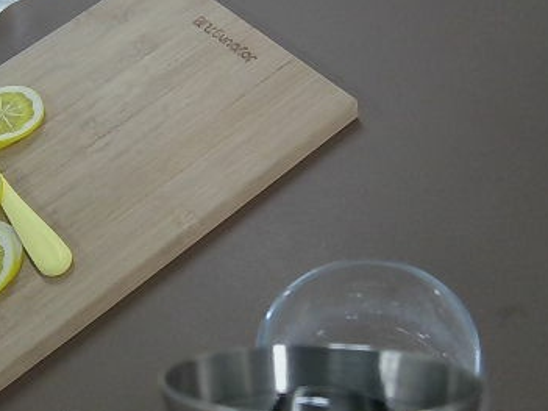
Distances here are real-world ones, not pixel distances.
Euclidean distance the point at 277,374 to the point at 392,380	1.4 in
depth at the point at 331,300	8.7 in
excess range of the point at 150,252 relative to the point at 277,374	8.8 in
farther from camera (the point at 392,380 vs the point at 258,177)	The point at 258,177
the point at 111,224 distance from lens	18.3 in
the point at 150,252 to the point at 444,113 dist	8.7 in
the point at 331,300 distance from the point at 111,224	10.8 in
